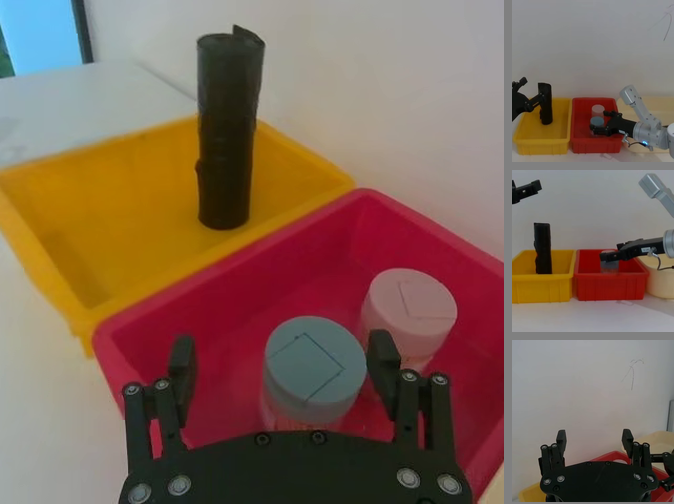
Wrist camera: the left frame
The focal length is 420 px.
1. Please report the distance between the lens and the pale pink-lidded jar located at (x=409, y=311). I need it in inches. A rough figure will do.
9 in.
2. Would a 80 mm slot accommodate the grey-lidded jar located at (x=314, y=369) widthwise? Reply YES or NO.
YES.
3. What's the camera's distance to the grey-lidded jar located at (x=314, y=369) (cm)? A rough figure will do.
Its depth is about 20 cm.
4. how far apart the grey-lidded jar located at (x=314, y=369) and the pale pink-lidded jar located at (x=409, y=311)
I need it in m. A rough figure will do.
I get 0.07 m.
